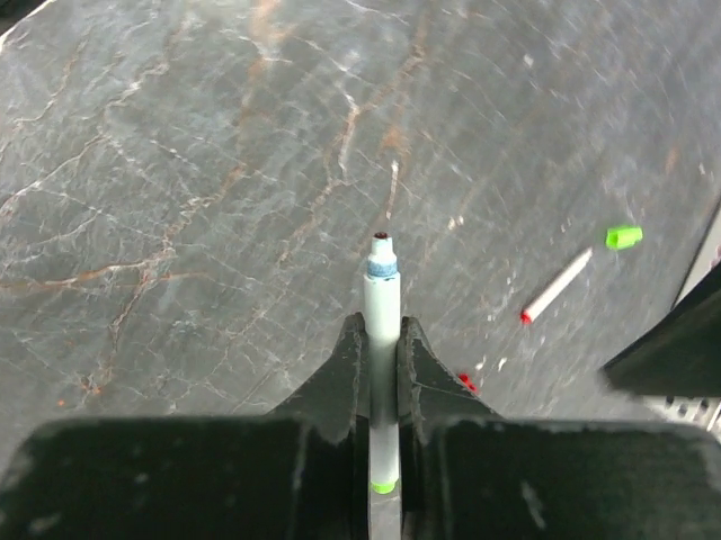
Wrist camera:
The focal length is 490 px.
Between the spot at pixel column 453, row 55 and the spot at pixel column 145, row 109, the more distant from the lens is the spot at pixel column 453, row 55.
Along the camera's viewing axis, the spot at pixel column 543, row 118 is 0.315 metres out.
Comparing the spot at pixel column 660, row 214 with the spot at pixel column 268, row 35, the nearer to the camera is the spot at pixel column 268, row 35.
